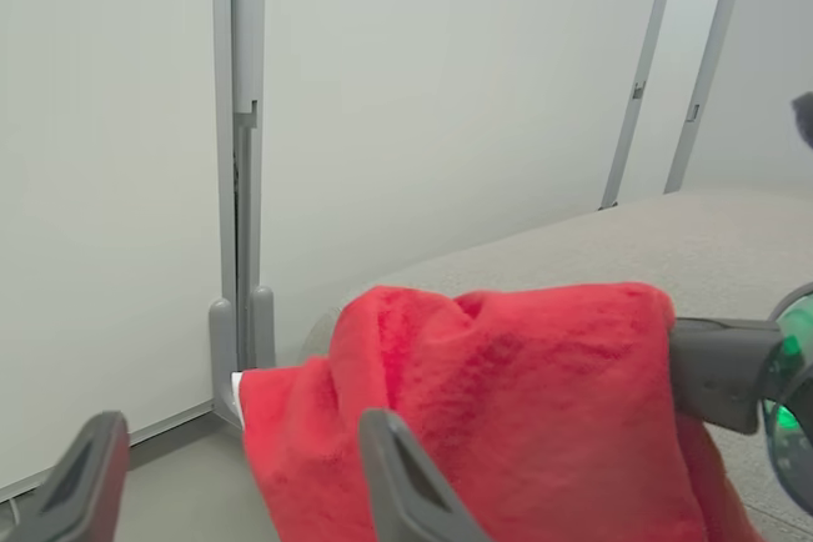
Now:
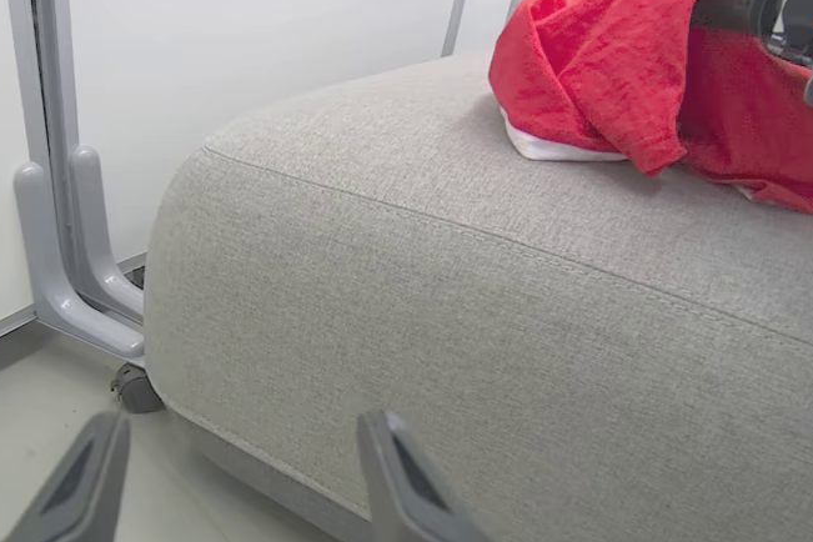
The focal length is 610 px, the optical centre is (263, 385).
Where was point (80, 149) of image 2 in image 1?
[259, 287]
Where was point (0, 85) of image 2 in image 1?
[207, 248]
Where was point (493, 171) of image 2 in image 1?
hidden
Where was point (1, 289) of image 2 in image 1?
[188, 386]
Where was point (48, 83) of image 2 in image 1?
[241, 242]
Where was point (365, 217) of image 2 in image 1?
hidden
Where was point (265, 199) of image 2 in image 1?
hidden
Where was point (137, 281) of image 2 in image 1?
hidden
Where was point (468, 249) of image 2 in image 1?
hidden
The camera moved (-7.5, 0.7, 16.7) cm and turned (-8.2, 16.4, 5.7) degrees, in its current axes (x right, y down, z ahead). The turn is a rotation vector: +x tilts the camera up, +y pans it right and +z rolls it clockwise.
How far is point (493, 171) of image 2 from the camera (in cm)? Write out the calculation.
Same point in image 1: hidden, so can't triangulate
Depth ~ 36.1 cm
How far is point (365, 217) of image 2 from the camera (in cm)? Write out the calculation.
Same point in image 1: hidden, so can't triangulate
Depth ~ 36.7 cm
